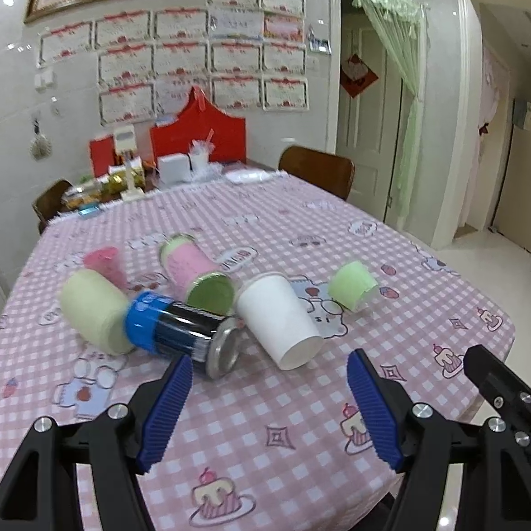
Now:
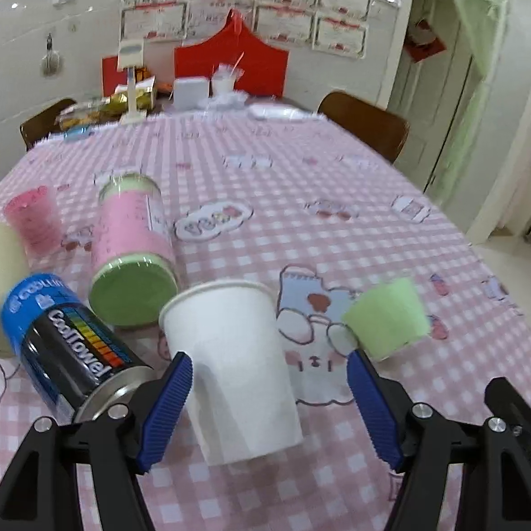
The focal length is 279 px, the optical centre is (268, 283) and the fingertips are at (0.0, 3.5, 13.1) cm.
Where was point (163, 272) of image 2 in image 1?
[227, 281]
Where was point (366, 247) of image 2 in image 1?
[335, 258]
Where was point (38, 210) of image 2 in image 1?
[114, 262]
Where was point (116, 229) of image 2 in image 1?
[192, 262]
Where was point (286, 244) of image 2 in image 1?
[284, 266]
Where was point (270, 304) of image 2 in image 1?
[290, 283]
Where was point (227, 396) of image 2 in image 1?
[280, 334]
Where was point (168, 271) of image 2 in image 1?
[230, 280]
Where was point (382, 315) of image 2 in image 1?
[347, 282]
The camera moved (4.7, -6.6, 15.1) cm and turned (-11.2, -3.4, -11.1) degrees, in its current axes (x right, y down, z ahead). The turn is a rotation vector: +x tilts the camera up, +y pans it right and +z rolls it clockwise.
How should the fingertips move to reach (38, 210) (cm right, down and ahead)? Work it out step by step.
Match in image 1: (114, 262)
Lens distortion: too large to triangulate
Depth by eye ≈ 19.9 cm
Right of the camera ≈ -22.8 cm
Down from the camera ≈ -7.2 cm
From the fingertips = (right, down, depth) − fingertips = (-22.8, -7.2, 19.9) − (0.0, 3.5, 13.1) = (-22.8, -10.7, 6.8) cm
Would the fingertips close on that exact spot? no
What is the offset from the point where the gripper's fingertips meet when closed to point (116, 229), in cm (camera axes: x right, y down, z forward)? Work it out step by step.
Match in image 1: (192, 262)
Lens distortion: too large to triangulate
Depth by eye ≈ 17.2 cm
Right of the camera ≈ -10.6 cm
Down from the camera ≈ -3.8 cm
From the fingertips = (right, down, depth) − fingertips = (-10.6, -3.8, 17.2) − (0.0, 3.5, 13.1) = (-10.6, -7.3, 4.1) cm
Would the fingertips close on that exact spot? no
